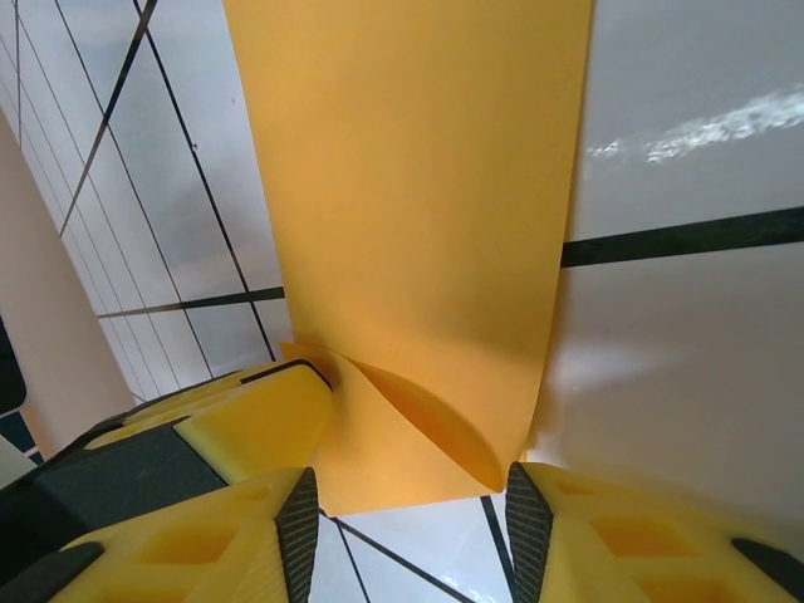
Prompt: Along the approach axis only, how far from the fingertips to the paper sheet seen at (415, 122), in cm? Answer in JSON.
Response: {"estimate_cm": 2.9}

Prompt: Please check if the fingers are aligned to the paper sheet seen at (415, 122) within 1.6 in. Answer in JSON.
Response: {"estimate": false}

